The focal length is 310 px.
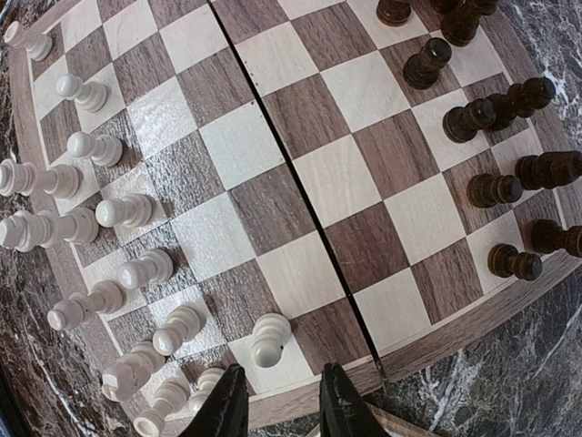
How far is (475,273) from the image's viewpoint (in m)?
0.122

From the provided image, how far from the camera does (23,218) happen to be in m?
0.092

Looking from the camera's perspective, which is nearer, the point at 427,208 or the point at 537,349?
the point at 427,208

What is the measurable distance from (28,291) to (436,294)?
0.855 feet

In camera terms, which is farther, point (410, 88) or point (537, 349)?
point (537, 349)

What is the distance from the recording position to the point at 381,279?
126mm

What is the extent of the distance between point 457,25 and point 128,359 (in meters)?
0.209

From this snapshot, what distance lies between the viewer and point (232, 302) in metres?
0.132

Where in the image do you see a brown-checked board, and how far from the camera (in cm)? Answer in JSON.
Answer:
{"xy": [301, 273], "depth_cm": 12.9}

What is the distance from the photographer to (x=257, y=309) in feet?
0.430

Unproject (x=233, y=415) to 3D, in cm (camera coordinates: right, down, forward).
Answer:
(-1.3, 5.1, 6.9)

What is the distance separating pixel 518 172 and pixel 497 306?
6.4cm

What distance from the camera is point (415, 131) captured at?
12.2cm

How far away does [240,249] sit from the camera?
0.428 feet

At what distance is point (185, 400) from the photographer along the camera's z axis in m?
0.135

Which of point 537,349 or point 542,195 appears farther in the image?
point 537,349

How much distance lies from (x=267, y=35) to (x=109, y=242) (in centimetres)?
12.4

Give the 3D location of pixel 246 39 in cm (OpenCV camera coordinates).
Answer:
(-1.6, -8.2, 12.6)
